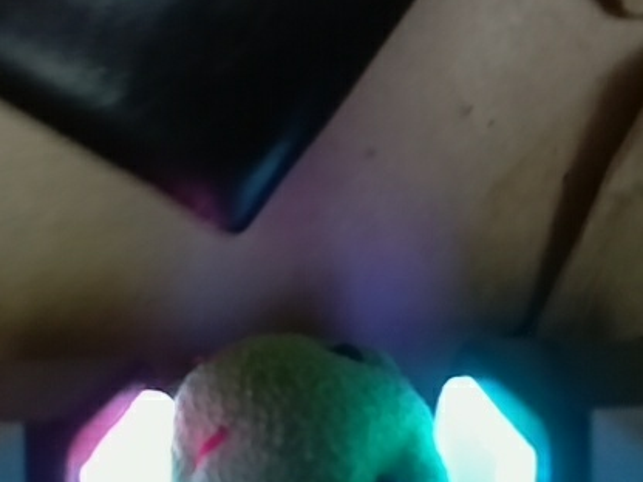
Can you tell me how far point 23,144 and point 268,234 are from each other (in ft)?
0.110

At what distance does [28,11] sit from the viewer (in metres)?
0.037

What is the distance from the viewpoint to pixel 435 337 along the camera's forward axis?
0.074m

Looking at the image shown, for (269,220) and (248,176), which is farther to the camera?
(269,220)

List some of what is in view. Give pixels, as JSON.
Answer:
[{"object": "green animal", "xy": [309, 464]}]

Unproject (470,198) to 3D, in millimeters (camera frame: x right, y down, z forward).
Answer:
(20, -6, 68)

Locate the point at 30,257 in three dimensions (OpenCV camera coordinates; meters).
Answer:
(-0.040, 0.002, 0.066)

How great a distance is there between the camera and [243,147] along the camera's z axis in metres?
0.042

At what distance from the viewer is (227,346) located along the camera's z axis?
7.3cm

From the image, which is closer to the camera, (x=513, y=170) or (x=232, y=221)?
(x=232, y=221)

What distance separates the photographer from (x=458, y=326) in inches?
2.92

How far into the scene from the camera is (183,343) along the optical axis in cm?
7.2

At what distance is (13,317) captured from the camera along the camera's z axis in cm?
6.9

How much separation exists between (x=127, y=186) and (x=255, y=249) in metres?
0.019

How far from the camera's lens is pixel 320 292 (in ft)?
0.233

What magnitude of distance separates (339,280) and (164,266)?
0.024 metres

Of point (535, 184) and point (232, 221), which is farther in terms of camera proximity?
point (535, 184)
